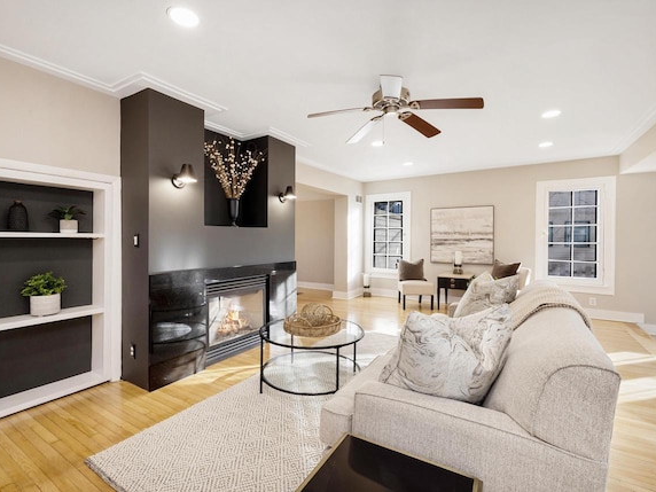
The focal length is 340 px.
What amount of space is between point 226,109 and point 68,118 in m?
1.33

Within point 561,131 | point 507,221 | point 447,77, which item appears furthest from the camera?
point 507,221

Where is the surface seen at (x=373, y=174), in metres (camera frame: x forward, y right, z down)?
(6.68, 0.89, -1.41)

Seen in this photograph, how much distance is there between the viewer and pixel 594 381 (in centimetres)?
106

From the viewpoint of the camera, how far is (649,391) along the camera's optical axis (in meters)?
2.94

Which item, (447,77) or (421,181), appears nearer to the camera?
(447,77)

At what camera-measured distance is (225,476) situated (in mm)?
1782

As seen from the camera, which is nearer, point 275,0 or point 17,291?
point 275,0

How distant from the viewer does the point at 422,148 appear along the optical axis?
479cm

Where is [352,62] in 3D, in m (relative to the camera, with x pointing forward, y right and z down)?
(2.46, 0.18, -1.34)

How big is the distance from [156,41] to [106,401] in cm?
268

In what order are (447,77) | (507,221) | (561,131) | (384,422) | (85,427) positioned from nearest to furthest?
(384,422) → (85,427) → (447,77) → (561,131) → (507,221)

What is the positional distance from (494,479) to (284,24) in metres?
2.44

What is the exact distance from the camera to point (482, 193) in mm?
6178

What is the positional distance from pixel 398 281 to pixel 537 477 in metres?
5.47

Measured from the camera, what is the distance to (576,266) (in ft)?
18.2

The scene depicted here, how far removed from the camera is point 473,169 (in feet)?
20.2

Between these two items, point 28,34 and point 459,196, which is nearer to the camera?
point 28,34

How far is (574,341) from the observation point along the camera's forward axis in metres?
1.25

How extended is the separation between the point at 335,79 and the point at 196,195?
1.65 m

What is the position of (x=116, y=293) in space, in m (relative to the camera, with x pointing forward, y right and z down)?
(2.92, -1.88, 0.42)

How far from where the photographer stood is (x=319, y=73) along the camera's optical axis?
2.64m

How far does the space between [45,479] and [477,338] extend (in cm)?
233
